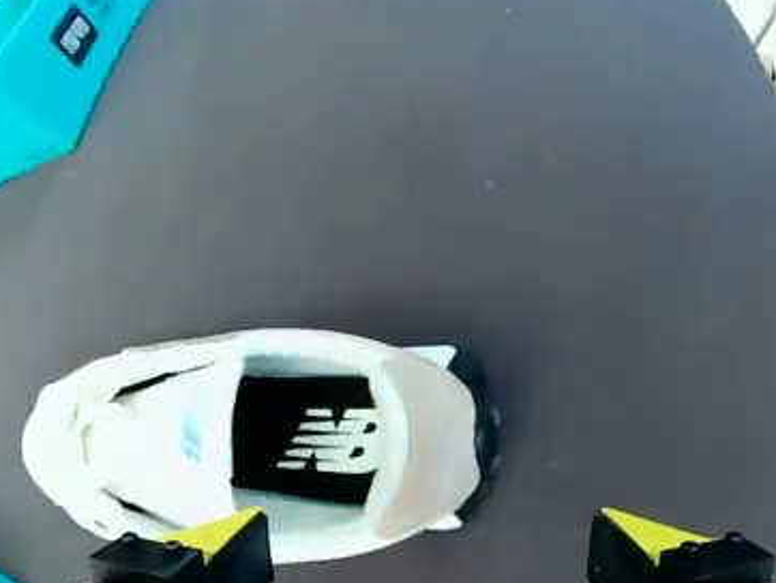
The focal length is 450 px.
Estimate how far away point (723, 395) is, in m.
0.23
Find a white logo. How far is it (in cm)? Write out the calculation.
Pixel: (344, 446)
Edge pixels: (327, 410), (327, 470)
Size in the image = 470 - 410 = 60 px
Actual size: about 2.7 cm
Distance from the camera = focal length * actual size / size in the image = 450 * 2.7 / 60 = 20.2 cm
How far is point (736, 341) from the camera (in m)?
0.23
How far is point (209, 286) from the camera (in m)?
0.26
